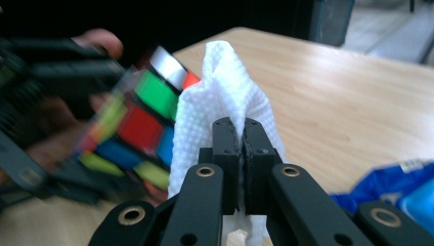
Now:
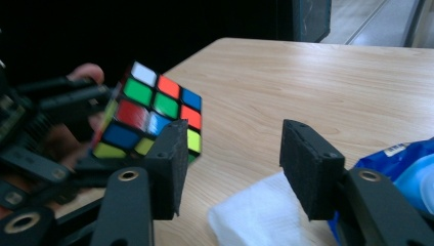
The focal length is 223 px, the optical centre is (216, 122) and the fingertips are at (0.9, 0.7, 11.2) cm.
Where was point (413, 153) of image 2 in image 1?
[430, 171]
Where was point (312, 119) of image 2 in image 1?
[323, 123]
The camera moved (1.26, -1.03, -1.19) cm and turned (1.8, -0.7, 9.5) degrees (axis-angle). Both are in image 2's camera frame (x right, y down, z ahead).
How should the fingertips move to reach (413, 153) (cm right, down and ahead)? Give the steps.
Match in image 1: (430, 171)
Lens distortion: small
Without the rotation = (430, 171) rotated by (-1.8, 0.7, -9.5) degrees = (442, 142)
Parallax in x = 442 - 413 = 29 px
Pixels from centre = 442 - 216 = 226 px
Depth = (focal length · move right - pixels from centre · move ahead) / parallax = (223 · 1.26 - 226 · (-1.19)) / 29 = (280.98 - (-268.94)) / 29 = 549.92 / 29 = 19.0 cm
Right of the camera = (x - centre x) · depth / focal length = (413 - 216) · 19.0 / 223 = 16.8 cm
Down from the camera = (y - centre y) · depth / focal length = (153 - 122) · 19.0 / 223 = 2.6 cm
Offset = (right, down, depth) - fingertips = (16.8, 2.6, 19.0) - (0.9, 0.7, 11.2) = (15.9, 1.9, 7.8) cm
Between the fingers? no
